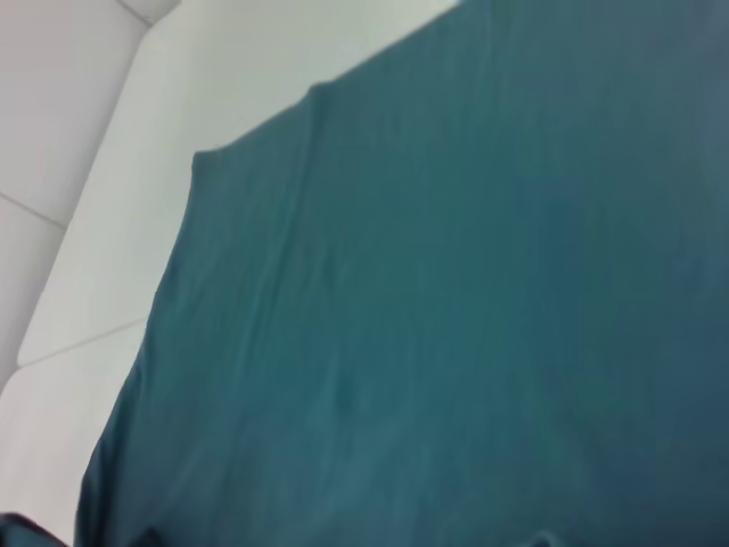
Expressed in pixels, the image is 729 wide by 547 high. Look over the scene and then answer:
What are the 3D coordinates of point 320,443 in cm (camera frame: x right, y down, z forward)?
(-3.0, 10.1, 41.3)

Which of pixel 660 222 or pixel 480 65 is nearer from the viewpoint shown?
pixel 660 222

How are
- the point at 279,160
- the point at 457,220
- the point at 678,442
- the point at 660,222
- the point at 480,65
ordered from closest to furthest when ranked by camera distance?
the point at 678,442, the point at 660,222, the point at 457,220, the point at 480,65, the point at 279,160

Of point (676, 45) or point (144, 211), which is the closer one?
point (676, 45)

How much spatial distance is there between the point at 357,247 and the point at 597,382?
0.709 ft

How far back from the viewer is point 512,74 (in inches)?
17.56

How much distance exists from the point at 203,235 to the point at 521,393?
0.418m

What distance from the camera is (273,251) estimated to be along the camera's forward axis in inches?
21.92

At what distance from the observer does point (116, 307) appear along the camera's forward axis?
745 mm

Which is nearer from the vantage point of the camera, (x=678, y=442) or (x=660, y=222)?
(x=678, y=442)

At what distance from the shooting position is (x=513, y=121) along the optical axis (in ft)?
1.390

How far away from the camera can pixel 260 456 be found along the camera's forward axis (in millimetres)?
448

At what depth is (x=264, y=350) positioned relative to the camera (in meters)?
0.501

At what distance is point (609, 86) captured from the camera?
0.380 meters

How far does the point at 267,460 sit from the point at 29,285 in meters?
0.662

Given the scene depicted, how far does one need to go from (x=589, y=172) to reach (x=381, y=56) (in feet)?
0.927

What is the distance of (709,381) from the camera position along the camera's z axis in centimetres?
27.2

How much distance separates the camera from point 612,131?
364 mm

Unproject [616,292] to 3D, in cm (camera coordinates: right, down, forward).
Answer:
(11.3, 0.8, 31.8)

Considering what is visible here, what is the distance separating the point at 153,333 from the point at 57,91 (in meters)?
0.573

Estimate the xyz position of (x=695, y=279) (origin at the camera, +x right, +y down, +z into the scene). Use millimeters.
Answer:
(137, 2, 295)

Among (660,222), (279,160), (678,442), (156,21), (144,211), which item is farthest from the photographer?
(156,21)

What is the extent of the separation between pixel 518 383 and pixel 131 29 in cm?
104.1
